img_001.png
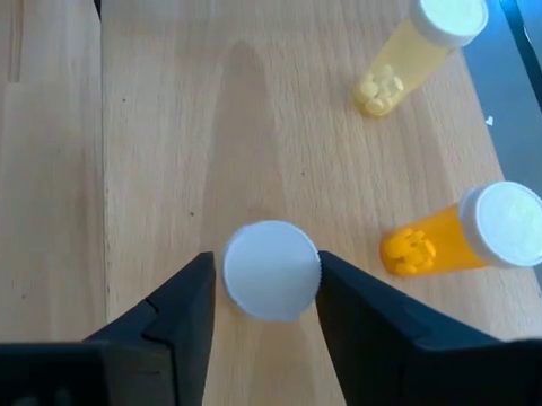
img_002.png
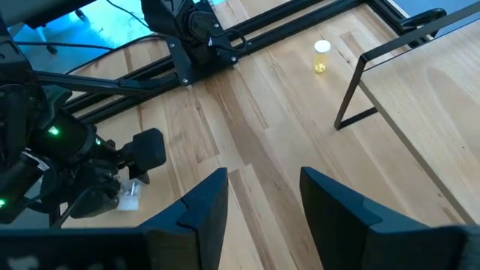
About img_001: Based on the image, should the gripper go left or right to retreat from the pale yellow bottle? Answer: left
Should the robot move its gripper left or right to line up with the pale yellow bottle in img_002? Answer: right
